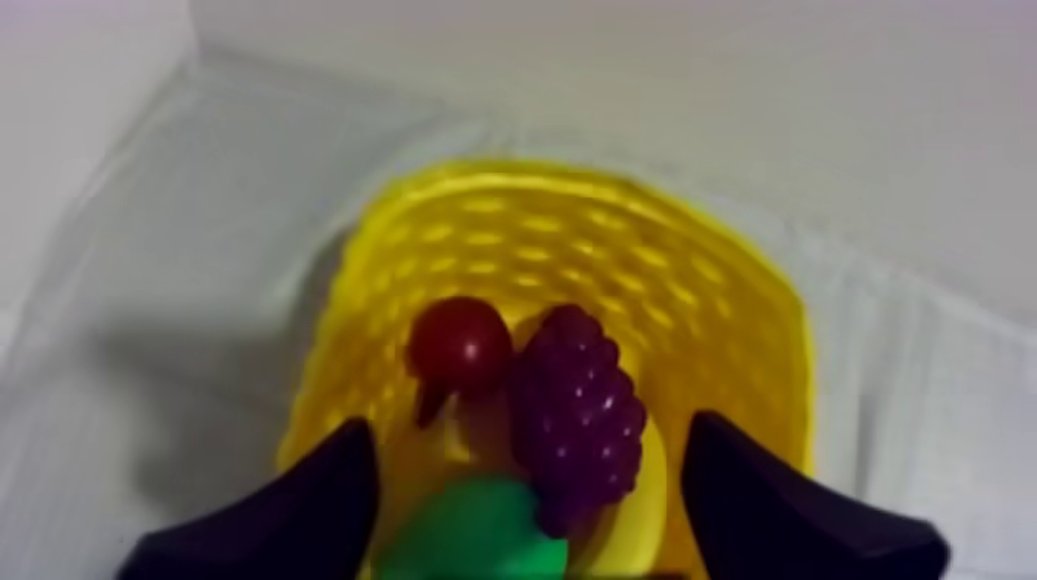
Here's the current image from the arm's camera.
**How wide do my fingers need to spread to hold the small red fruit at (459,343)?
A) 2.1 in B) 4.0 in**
A) 2.1 in

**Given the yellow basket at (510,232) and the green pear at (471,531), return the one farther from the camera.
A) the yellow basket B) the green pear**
A) the yellow basket

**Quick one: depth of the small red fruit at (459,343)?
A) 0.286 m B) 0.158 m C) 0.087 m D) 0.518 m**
A) 0.286 m

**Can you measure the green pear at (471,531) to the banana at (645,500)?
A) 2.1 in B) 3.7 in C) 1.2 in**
B) 3.7 in

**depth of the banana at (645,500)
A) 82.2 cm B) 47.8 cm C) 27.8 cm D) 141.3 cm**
C) 27.8 cm

